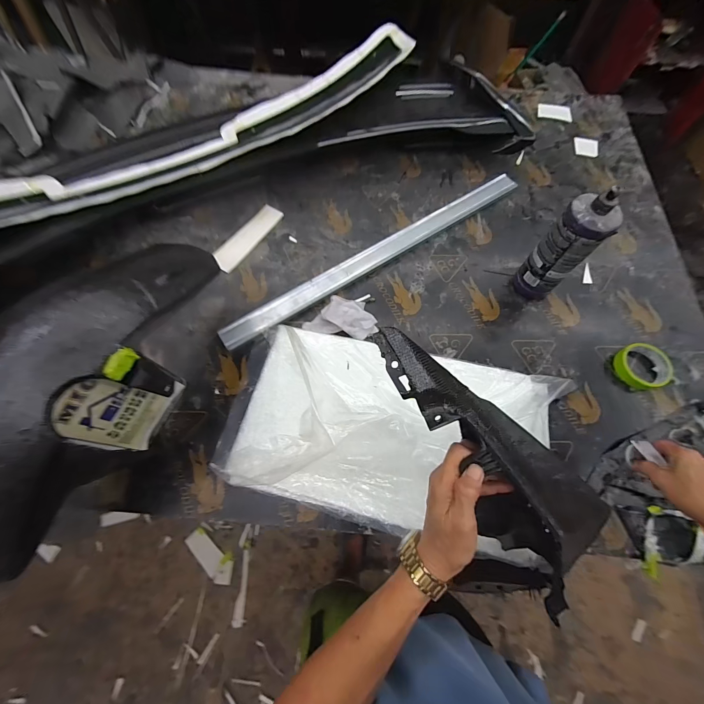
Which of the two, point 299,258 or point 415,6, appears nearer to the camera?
point 299,258

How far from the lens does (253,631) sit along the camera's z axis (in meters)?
1.126

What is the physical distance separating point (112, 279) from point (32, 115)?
846 mm

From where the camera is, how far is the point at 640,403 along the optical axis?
598mm

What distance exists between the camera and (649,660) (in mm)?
1136

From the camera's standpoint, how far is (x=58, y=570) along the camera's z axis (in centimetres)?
115.6

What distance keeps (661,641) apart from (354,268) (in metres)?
1.704

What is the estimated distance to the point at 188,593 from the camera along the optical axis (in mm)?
1150

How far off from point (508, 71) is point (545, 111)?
1.650 m

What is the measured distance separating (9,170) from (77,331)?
2.563ft

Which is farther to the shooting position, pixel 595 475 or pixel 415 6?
pixel 415 6

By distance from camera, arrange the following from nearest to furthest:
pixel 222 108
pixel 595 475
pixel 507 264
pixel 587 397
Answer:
pixel 595 475 → pixel 587 397 → pixel 507 264 → pixel 222 108

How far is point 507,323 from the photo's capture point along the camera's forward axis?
66.7cm

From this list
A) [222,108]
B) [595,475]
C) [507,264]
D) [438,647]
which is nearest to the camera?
[438,647]

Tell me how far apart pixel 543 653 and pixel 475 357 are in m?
1.264

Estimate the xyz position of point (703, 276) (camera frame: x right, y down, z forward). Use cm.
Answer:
(199.2, -42.8, 179.8)

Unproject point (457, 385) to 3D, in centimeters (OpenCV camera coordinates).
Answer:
(10.3, 3.3, 31.1)

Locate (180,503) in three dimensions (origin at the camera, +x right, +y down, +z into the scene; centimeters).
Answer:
(-29.1, 25.7, 53.7)

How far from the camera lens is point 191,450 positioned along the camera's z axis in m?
0.568

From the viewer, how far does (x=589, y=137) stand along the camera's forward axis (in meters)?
0.870

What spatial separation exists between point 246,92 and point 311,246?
0.612m

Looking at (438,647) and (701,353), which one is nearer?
(438,647)

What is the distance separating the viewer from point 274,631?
110.4 cm
